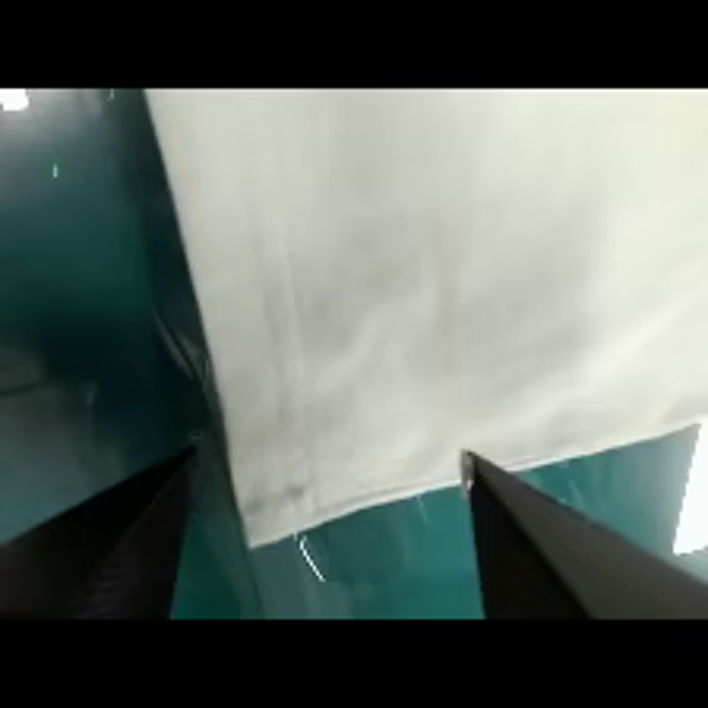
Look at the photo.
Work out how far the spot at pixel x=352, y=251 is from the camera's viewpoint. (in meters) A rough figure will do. Approximately 0.15 meters.
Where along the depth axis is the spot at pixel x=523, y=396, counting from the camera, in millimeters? Approximately 173 millimeters.
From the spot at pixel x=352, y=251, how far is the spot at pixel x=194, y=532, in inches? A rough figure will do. Approximately 3 inches.
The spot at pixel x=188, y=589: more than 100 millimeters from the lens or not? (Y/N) Y.
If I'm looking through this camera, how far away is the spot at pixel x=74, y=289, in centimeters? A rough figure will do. Approximately 14 centimeters.
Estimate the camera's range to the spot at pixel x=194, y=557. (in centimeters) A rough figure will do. Approximately 17 centimeters.
